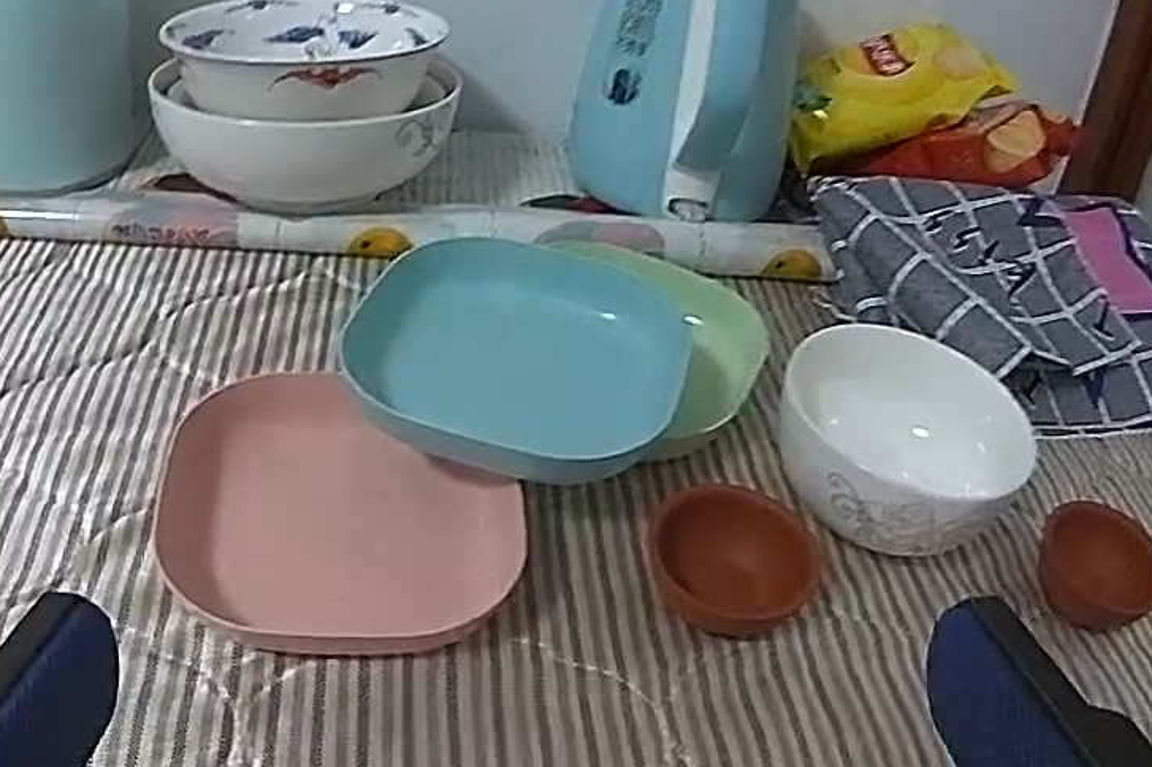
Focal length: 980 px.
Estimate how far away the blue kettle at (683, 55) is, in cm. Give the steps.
True size ~ 12.8 cm
Opposite edges: (589, 44), (792, 69)
Apparent size = sqrt((792 - 589)**2 + (69 - 44)**2) = 205 px
Depth = focal length * true size / apparent size = 980 * 12.8 / 205 = 61.2 cm
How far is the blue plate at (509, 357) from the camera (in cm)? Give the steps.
True size ~ 14.3 cm
Opposite edges: (354, 315), (677, 401)
Apparent size = sqrt((677 - 354)**2 + (401 - 315)**2) = 334 px
Depth = focal length * true size / apparent size = 980 * 14.3 / 334 = 42.0 cm
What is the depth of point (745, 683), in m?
0.349
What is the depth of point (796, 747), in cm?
32.3
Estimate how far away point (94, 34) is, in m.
0.539
